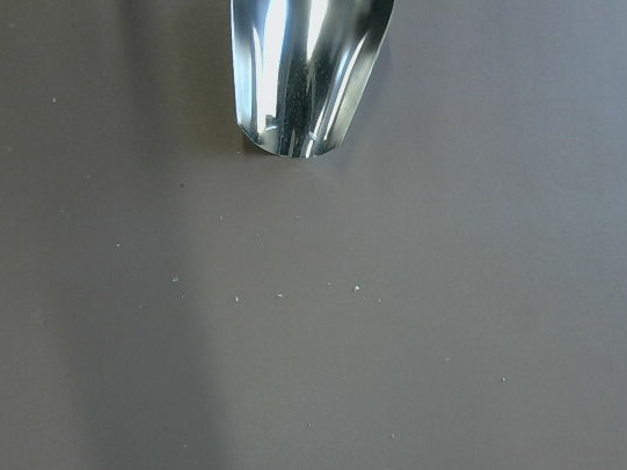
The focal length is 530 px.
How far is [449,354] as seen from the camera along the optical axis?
1.239 feet

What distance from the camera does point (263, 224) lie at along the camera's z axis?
36.3 cm

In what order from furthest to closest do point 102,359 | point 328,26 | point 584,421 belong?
point 584,421
point 102,359
point 328,26

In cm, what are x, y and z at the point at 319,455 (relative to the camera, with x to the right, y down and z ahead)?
(0.4, 15.5, 37.5)

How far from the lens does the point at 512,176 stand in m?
0.374

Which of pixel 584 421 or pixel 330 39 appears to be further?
pixel 584 421

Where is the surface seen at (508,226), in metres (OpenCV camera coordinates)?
(0.137, -0.006, 0.376)

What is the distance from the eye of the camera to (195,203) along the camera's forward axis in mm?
359

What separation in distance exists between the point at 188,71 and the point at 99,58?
0.190 feet

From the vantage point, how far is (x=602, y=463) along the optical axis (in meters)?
0.390

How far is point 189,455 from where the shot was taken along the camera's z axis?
0.368m

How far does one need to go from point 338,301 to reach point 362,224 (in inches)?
2.21

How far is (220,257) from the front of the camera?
1.190ft

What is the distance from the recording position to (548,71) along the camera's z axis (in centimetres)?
37.2

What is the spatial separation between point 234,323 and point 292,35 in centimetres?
19.3

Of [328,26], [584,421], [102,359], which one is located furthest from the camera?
[584,421]

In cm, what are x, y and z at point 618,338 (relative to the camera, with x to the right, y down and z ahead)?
(22.1, 7.5, 38.6)

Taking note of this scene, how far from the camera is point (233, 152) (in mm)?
360

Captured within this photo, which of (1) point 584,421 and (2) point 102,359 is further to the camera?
(1) point 584,421

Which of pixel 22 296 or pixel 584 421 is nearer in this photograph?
pixel 22 296

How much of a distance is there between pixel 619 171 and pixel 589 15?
11.2 centimetres

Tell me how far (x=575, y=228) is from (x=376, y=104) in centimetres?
16.8

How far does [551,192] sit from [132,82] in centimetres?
29.7
